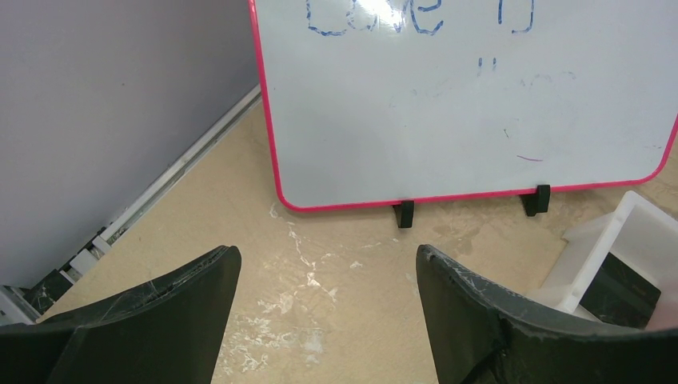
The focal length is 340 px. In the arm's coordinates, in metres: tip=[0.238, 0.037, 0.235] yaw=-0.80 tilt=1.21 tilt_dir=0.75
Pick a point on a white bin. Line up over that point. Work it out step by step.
White bin: at (634, 232)
Spot straight below the gripper: (325, 300)
Offset right in the image ~ 0.313 m
Offset up in the image ~ 0.063 m
Image right, in the arm's axes = (cos(yaw), sin(yaw)) = (cos(-0.80), sin(-0.80)) = (0.697, -0.717)
Image up, in the arm's axes = (-sin(yaw), cos(yaw)) = (0.717, 0.697)
Move = offset right * image right + offset up * image up = 0.313 * (0.697, -0.717) + 0.063 * (0.717, 0.697) = (0.263, -0.181) m
New position = tip + move = (0.238, 0.037) + (0.263, -0.181) = (0.501, -0.144) m
Distance to move = sqrt(0.263**2 + (-0.181)**2) = 0.319 m
Lined up before moving (within 0.02 m)? 0.319 >= 0.02, so no
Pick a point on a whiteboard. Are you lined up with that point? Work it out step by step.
Whiteboard: at (448, 99)
Spot straight below the gripper: (325, 300)
Offset right in the image ~ 0.112 m
Offset up in the image ~ 0.173 m
Image right, in the arm's axes = (cos(yaw), sin(yaw)) = (cos(-0.80), sin(-0.80)) = (0.697, -0.717)
Image up, in the arm's axes = (-sin(yaw), cos(yaw)) = (0.717, 0.697)
Move = offset right * image right + offset up * image up = 0.112 * (0.697, -0.717) + 0.173 * (0.717, 0.697) = (0.202, 0.040) m
New position = tip + move = (0.238, 0.037) + (0.202, 0.040) = (0.440, 0.077) m
Distance to move = sqrt(0.202**2 + 0.040**2) = 0.206 m
Lined up (within 0.02 m)? 0.206 >= 0.02, so no
